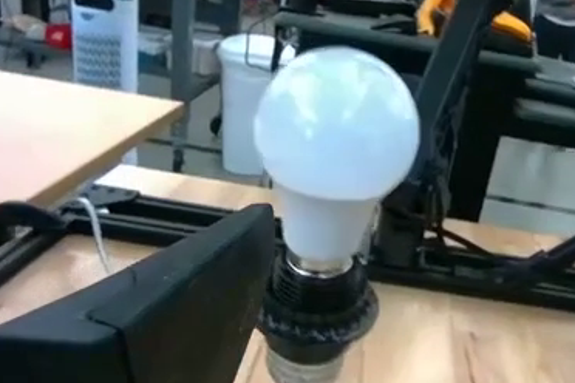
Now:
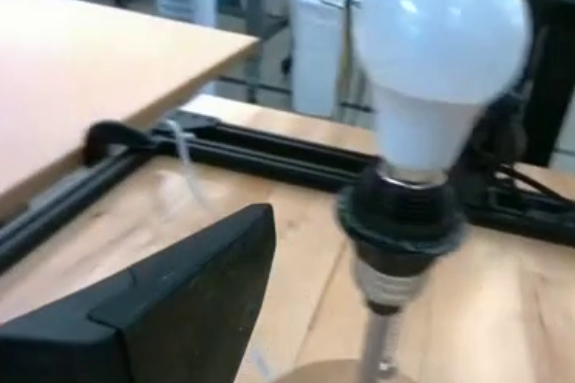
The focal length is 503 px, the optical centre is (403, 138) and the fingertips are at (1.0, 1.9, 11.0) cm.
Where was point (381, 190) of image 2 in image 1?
[289, 283]
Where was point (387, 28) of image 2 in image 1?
[285, 131]
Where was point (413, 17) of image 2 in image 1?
[308, 121]
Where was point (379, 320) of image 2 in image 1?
out of view
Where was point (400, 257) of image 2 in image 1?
[311, 347]
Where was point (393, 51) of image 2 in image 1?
[292, 153]
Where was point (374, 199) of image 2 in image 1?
[283, 292]
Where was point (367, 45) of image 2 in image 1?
[267, 149]
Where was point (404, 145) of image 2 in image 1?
[310, 239]
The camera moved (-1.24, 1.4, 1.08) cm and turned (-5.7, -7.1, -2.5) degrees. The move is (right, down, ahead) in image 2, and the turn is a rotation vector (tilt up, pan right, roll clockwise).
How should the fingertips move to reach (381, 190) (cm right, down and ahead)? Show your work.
Same point in image 1: (289, 283)
Lens distortion: small
Without the rotation = (289, 283) rotated by (5.7, 7.1, 2.5) degrees = (350, 224)
Parallax in y = 224 − 190 = 34 px
Pixels from centre = 224 − 138 = 86 px
Depth = (focal length × move down − pixels from centre × move ahead) / parallax = (503 × 1.4 − 86 × 1.08) / 34 = (704.2 − 92.88) / 34 = 611.32 / 34 = 18.0 cm
Right of the camera = (x − centre x) × depth / focal length = (381 − 403) × 18.0 / 503 = -0.8 cm
Down from the camera = (y − centre y) × depth / focal length = (190 − 138) × 18.0 / 503 = 1.9 cm
From the fingertips = (right, down, depth) − fingertips = (-0.8, 1.9, 18.0) − (1.0, 1.9, 11.0) = (-1.8, 0.0, 7.0) cm
Would closing now pinch that exact spot? no
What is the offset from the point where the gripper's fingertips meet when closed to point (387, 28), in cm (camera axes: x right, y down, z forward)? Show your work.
Same point in image 1: (285, 131)
Lens distortion: small
Without the rotation = (285, 131) rotated by (5.7, 7.1, 2.5) degrees = (350, 78)
Parallax in y = 78 − 28 = 50 px
Pixels from centre = 78 − 138 = -60 px
Depth = (focal length × move down − pixels from centre × move ahead) / parallax = (503 × 1.4 − (-60) × 1.08) / 50 = (704.2 − (-64.8)) / 50 = 769 / 50 = 15.4 cm
Right of the camera = (x − centre x) × depth / focal length = (387 − 403) × 15.4 / 503 = -0.5 cm
Down from the camera = (y − centre y) × depth / focal length = (28 − 138) × 15.4 / 503 = -3.4 cm
From the fingertips = (right, down, depth) − fingertips = (-0.5, -3.4, 15.4) − (1.0, 1.9, 11.0) = (-1.5, -5.3, 4.4) cm
Would closing now pinch that exact spot? no
